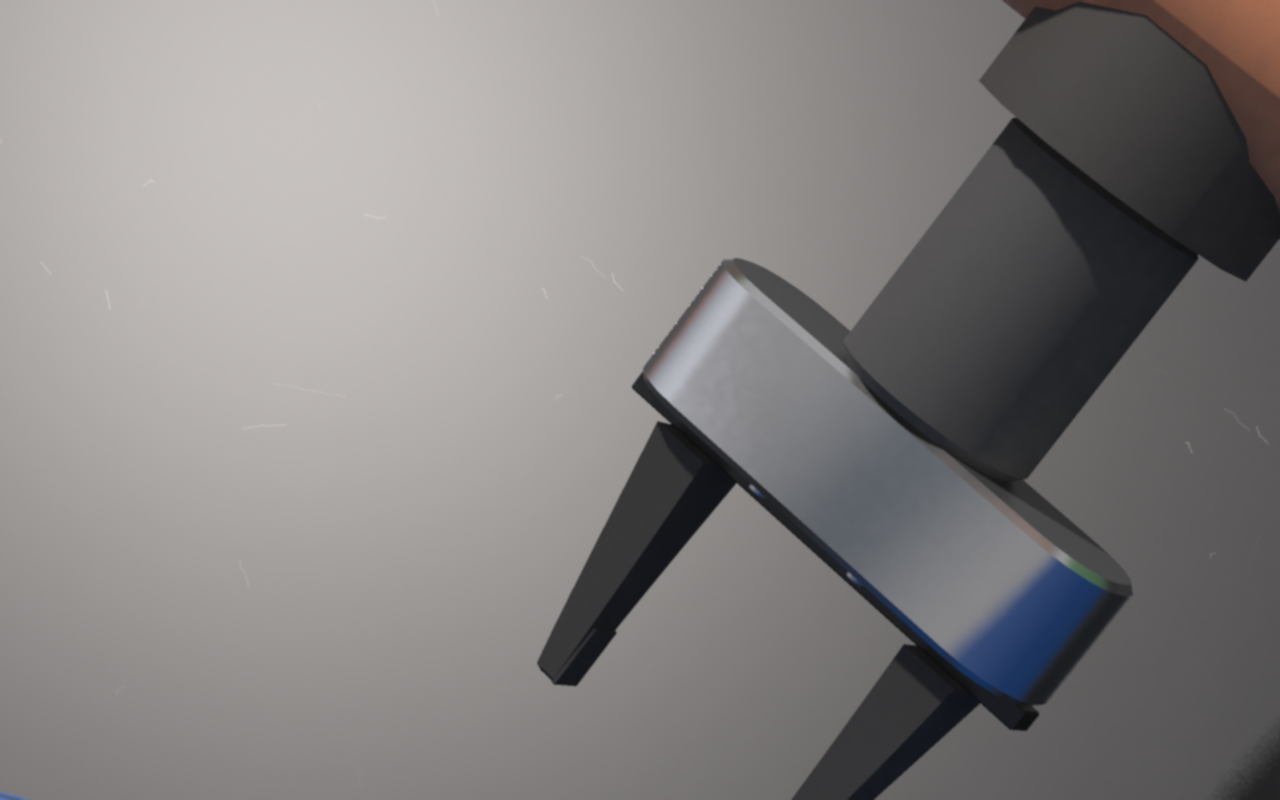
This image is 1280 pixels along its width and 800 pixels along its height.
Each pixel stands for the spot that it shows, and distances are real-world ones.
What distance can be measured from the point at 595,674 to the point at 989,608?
0.254m

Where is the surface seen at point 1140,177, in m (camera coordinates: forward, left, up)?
(0.810, -0.115, 0.051)

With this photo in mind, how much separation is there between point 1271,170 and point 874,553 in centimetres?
13.0

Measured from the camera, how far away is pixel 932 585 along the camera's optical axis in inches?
32.89

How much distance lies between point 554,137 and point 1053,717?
9.75 inches

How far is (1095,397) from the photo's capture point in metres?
1.099

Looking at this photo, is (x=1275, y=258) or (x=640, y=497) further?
(x=1275, y=258)

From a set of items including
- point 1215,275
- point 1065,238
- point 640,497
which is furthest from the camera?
point 1215,275

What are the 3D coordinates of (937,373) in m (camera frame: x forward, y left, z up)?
(0.836, -0.070, 0.006)

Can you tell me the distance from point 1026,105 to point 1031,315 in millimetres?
49

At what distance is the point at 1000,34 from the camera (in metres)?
1.152

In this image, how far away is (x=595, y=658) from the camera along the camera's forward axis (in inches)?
35.62

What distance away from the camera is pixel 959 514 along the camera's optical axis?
83.4 centimetres

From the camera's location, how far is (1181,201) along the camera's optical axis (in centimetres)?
81.2

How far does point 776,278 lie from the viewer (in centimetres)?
89.7

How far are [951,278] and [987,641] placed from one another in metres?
0.086

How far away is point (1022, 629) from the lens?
0.828 meters

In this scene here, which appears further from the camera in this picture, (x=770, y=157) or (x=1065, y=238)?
(x=770, y=157)

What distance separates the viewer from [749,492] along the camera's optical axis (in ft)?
2.886

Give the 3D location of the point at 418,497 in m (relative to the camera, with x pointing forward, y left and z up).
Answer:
(1.085, 0.068, -0.030)

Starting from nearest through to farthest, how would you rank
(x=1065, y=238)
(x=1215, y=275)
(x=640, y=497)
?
1. (x=1065, y=238)
2. (x=640, y=497)
3. (x=1215, y=275)

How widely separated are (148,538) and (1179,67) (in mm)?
405
